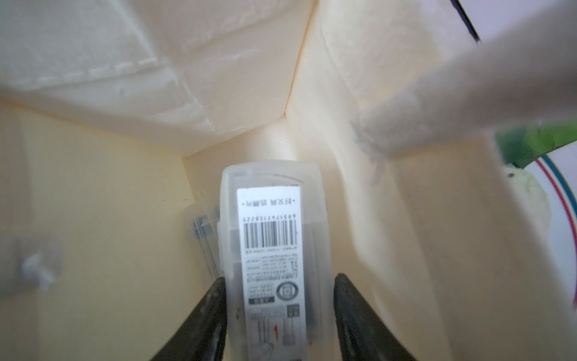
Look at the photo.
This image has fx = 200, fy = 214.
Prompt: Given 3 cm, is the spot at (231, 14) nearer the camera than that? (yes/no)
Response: no

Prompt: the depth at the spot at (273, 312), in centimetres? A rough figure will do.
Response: 8 cm

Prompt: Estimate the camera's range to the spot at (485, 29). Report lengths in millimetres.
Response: 265 mm

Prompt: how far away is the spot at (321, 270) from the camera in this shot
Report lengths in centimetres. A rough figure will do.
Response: 8 cm

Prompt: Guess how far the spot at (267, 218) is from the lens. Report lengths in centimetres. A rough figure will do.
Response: 8 cm

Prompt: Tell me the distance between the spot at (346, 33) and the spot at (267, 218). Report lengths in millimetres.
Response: 64 mm

